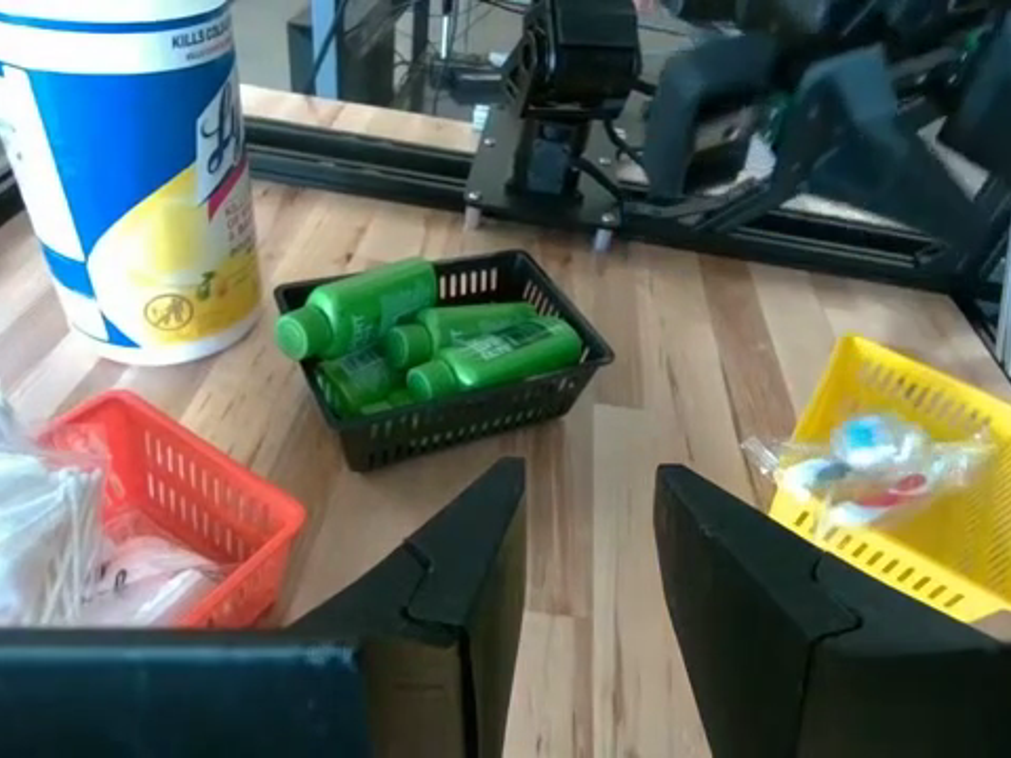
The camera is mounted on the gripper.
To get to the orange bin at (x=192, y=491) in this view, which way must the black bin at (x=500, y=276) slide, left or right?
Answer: left
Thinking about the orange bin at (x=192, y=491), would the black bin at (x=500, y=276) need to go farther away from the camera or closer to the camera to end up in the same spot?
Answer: closer
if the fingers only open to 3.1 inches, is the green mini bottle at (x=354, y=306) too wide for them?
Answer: nope
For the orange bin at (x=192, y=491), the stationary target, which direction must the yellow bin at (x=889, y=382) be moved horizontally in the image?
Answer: left
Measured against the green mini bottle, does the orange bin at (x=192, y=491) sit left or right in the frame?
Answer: left
